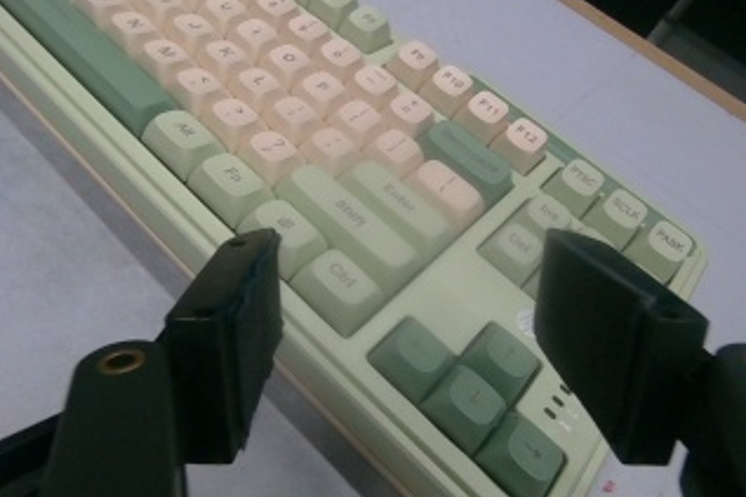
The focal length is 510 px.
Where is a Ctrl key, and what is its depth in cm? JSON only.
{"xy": [337, 288], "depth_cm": 14.2}
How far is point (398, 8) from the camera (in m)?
0.319
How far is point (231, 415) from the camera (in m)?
0.075
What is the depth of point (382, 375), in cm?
13.8
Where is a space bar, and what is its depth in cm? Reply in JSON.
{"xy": [83, 48], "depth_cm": 17.2}
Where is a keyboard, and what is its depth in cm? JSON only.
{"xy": [236, 93], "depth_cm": 18.4}
